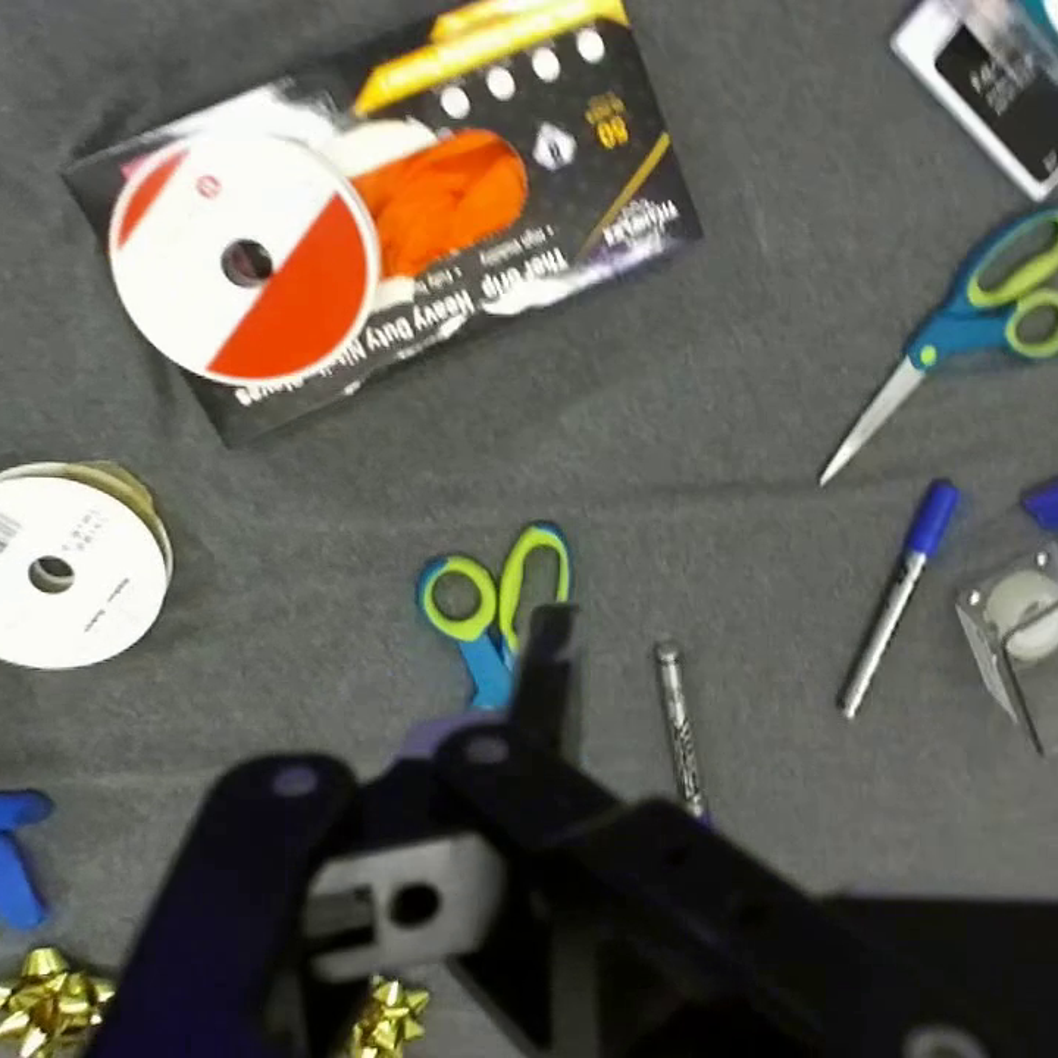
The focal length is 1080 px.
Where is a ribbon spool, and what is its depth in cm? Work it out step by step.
Position in the image: (55, 553)
Edges: (51, 463), (51, 669)
Size in the image = 669 - 463 = 206 px
Physical size ≈ 10.3 cm
Distance = focal length * physical size / size in the image = 1080 * 10.3 / 206 = 54.0 cm
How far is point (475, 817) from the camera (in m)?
0.106
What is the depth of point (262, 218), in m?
0.440
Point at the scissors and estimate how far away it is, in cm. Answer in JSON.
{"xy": [974, 325], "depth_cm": 62.1}
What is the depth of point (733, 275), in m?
0.579
